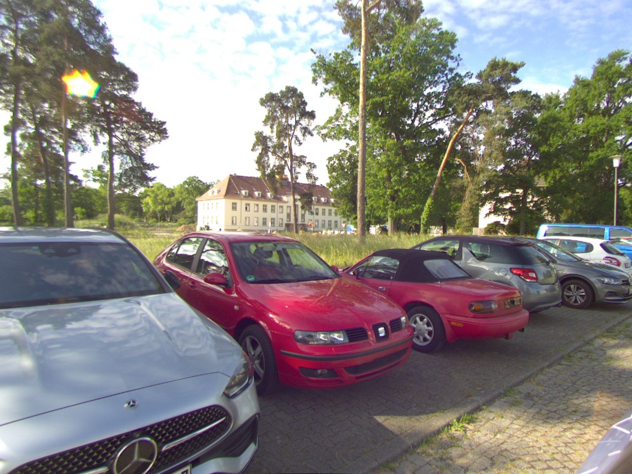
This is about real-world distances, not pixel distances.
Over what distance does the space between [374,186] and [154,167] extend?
2684 cm

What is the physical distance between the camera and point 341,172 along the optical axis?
72404 mm

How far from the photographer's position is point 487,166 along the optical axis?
43.2 m

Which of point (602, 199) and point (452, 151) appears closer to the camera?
point (452, 151)

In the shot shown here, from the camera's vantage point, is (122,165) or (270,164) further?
(270,164)

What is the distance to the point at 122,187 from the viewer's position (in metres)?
44.3

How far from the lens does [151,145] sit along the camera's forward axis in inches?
1786

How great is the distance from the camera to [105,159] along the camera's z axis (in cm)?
3927

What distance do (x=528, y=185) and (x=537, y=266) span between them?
48.6 m

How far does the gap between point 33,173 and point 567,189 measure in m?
65.8

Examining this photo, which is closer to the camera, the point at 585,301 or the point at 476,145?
the point at 585,301

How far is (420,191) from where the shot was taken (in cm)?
4716

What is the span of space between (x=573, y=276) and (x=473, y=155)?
40.0 meters

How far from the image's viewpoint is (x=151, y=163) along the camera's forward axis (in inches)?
1771

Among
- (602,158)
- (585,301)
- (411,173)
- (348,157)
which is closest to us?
(585,301)

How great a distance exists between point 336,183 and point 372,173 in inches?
1113

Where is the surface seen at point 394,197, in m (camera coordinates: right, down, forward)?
(9.64, -4.69, 48.25)

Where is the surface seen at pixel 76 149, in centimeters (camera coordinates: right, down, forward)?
(-2630, -918, 4247)

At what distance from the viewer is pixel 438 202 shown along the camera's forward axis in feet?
152

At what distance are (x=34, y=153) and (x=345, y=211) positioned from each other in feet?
165

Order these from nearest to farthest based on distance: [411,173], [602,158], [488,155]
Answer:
1. [488,155]
2. [411,173]
3. [602,158]

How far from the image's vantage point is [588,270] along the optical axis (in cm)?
844

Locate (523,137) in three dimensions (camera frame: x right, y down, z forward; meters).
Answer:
(29.17, -13.52, 55.55)
